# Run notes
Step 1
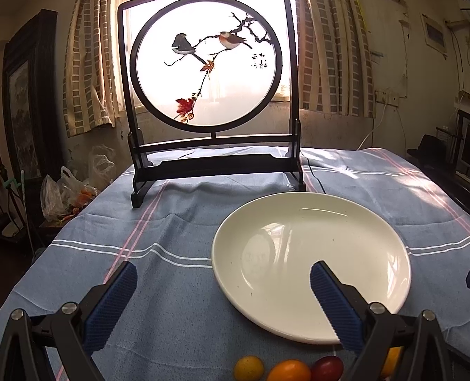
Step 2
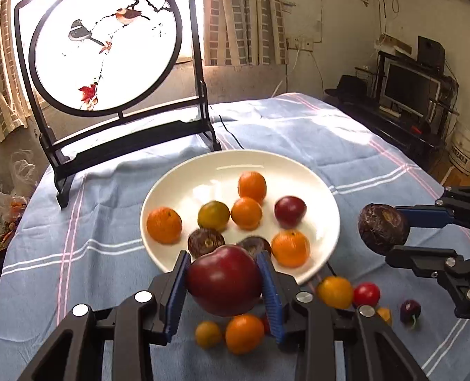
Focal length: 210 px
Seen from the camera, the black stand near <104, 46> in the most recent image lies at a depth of two hundred sixty-four millimetres.
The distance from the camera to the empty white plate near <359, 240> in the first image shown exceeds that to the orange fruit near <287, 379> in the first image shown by one hundred sixty-four millimetres.
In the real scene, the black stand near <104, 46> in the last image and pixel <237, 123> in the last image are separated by three hundred seventy-five millimetres, point to point.
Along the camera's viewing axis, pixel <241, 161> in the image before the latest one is four hundred fifty millimetres out.
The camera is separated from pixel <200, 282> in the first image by two hundred thirty-four millimetres.
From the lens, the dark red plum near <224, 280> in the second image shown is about eighty-nine millimetres away.
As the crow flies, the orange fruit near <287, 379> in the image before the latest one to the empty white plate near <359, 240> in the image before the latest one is two hundred twenty-seven millimetres.
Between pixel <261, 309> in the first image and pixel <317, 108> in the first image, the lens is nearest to pixel <261, 309> in the first image.
